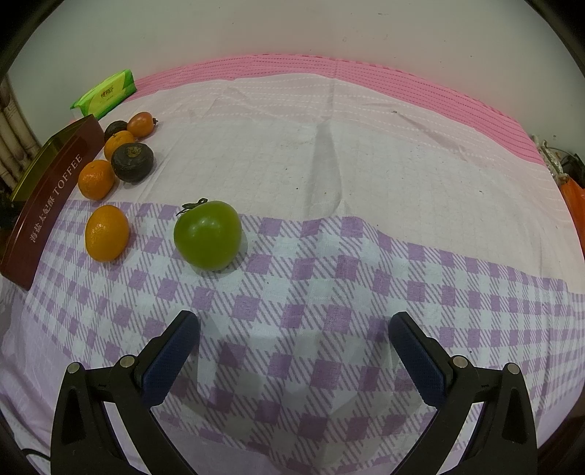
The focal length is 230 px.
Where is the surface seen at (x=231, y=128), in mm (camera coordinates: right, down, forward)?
(-60, -116, 185)

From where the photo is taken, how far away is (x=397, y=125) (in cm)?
18.8

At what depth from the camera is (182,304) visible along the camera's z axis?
11.3cm

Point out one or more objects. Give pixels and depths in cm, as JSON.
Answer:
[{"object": "orange", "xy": [107, 233], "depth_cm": 10.6}, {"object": "green fruit", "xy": [207, 235], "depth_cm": 10.0}]

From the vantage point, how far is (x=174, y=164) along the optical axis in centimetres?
16.4

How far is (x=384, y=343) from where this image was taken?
101mm

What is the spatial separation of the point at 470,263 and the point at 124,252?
9.57 inches

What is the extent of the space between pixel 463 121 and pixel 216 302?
1.266 feet

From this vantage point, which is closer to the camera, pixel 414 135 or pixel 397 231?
pixel 397 231

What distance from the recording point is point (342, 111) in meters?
0.196

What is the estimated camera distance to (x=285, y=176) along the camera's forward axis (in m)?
0.153

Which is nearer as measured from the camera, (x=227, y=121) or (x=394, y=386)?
(x=394, y=386)

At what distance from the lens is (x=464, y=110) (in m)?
0.243

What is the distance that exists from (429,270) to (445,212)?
55 millimetres

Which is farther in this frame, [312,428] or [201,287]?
[201,287]

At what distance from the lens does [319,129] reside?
18.0cm

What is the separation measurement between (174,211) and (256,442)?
0.498ft

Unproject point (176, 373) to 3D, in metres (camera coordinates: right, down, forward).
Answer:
(-0.050, 0.052, 0.075)
